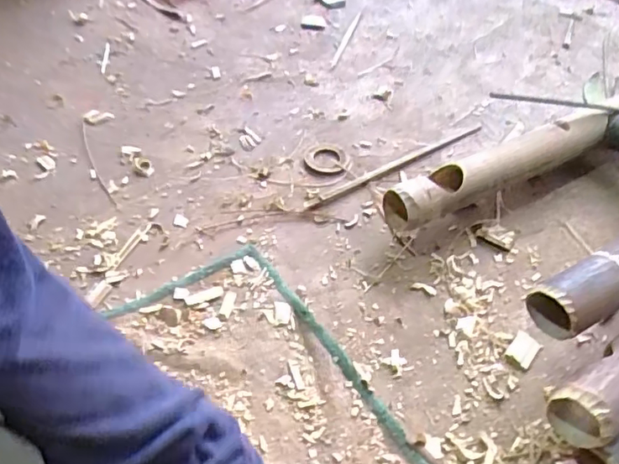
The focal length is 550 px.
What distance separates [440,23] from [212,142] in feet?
1.887

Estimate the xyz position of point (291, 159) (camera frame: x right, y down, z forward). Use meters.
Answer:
(-0.028, -0.115, 0.860)

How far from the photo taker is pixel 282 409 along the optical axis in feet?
1.985

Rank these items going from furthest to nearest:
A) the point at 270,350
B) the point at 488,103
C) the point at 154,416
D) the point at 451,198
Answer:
the point at 488,103 → the point at 451,198 → the point at 270,350 → the point at 154,416

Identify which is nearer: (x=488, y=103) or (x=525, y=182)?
(x=525, y=182)

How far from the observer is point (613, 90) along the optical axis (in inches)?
39.08

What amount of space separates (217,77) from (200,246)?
1.179 ft

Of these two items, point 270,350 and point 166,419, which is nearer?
point 166,419

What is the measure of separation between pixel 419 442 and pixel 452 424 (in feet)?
0.151

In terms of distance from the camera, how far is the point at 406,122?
0.928 metres

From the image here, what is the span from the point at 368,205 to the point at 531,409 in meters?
0.344

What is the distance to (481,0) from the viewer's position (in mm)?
1164

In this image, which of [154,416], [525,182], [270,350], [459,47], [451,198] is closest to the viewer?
[154,416]

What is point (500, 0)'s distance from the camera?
3.850 ft

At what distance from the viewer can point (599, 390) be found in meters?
0.501

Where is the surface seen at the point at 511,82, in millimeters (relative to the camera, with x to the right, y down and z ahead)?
(376, -279, 1019)

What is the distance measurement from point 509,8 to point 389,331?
84.1 centimetres

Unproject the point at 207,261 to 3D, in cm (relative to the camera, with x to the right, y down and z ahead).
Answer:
(-13.6, 3.9, 73.1)

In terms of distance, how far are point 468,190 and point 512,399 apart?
27.5 cm

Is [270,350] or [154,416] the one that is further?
[270,350]

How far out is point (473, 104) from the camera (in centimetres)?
96.2

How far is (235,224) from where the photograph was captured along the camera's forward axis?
772mm

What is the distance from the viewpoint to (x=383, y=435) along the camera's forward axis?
590mm
